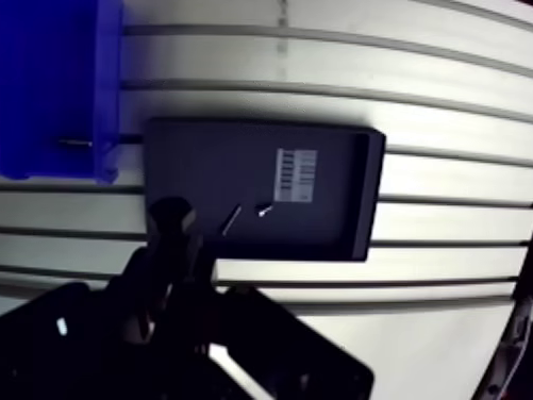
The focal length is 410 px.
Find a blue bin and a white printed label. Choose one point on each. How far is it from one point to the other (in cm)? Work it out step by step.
Blue bin: pixel (51, 37), depth ≈ 32.0 cm
White printed label: pixel (295, 178), depth ≈ 37.6 cm
Difference across the image ≈ 26.0 cm
Depth difference = 37.6 - 32.0 = 5.6 cm
Straight-line distance = √(difference across the image² + depth difference²) = √(26.0² + 5.6²) = 26.6 cm
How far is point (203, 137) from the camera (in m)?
0.360
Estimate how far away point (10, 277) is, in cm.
41.4
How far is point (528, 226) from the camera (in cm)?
41.1
